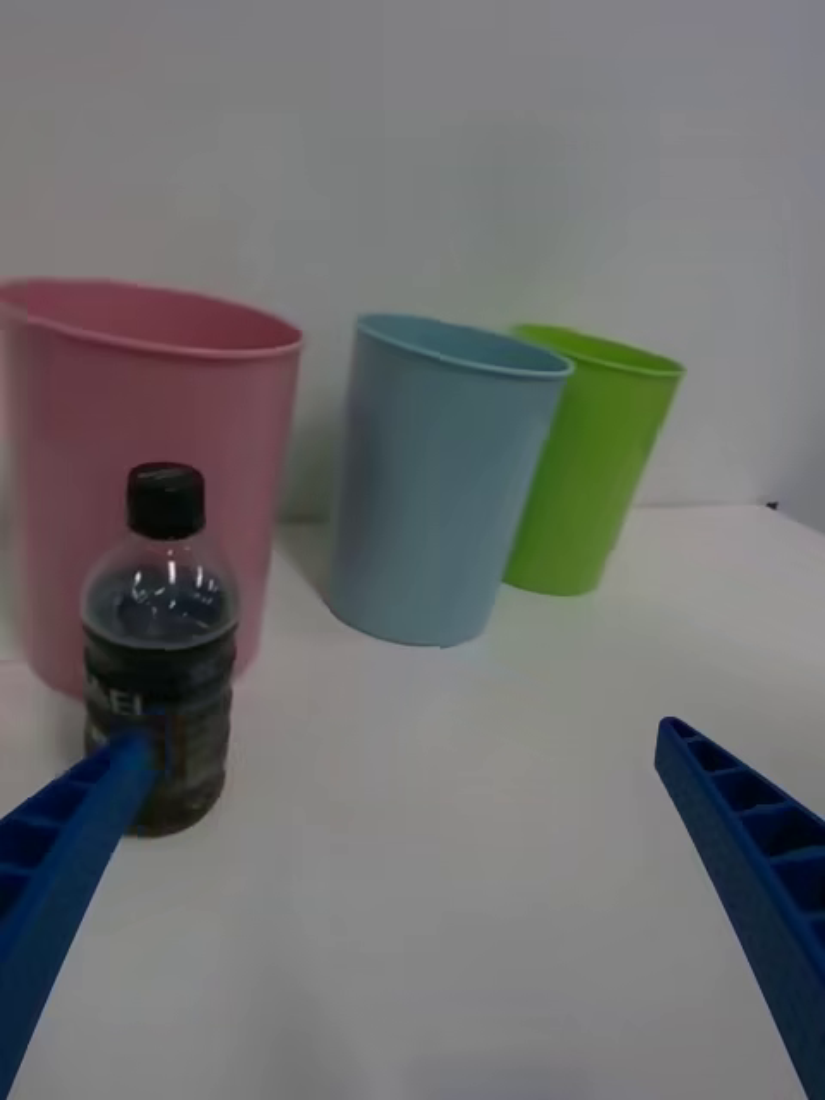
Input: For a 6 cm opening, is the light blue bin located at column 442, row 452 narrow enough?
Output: no
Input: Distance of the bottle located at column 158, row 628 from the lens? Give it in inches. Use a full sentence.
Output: The distance between the lens and the bottle located at column 158, row 628 is 10.9 in.
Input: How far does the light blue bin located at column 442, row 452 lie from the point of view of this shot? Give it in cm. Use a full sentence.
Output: The distance between the lens and the light blue bin located at column 442, row 452 is 45.4 cm.
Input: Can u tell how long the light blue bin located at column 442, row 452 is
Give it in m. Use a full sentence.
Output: The longest visible dimension of the light blue bin located at column 442, row 452 is 0.264 m.
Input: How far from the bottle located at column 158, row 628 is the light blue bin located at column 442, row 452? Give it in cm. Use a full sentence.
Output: In the real scene, the light blue bin located at column 442, row 452 and the bottle located at column 158, row 628 are separated by 23.8 cm, point to point.
